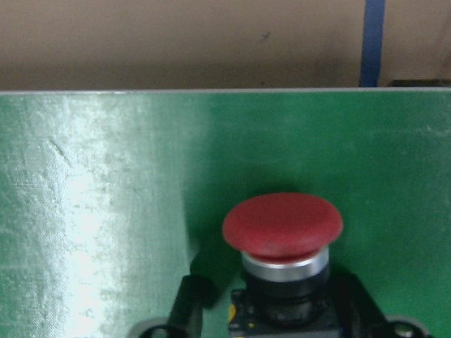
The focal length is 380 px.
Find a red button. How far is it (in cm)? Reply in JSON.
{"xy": [281, 227], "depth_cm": 12.0}
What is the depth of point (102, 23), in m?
0.199
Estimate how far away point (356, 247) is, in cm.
14.9
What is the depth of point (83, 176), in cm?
14.5
